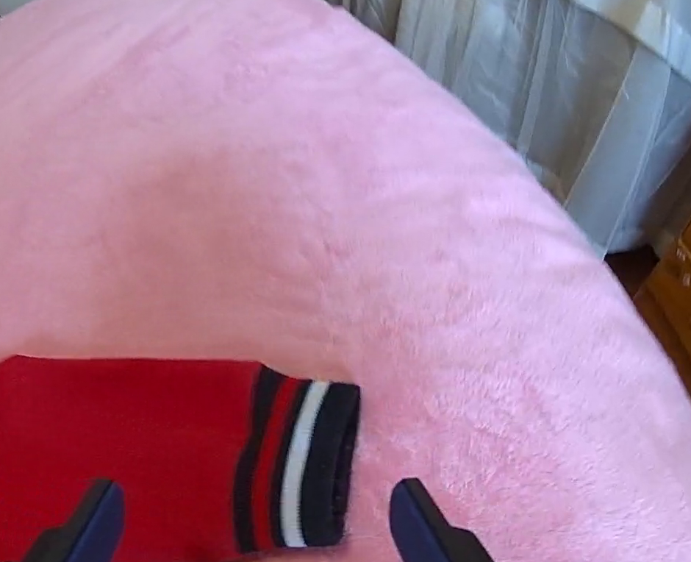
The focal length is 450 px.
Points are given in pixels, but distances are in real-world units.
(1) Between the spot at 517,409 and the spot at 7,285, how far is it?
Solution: 0.297m
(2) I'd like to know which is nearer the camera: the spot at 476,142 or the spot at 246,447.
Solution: The spot at 246,447
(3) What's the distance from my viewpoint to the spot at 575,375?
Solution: 0.191m
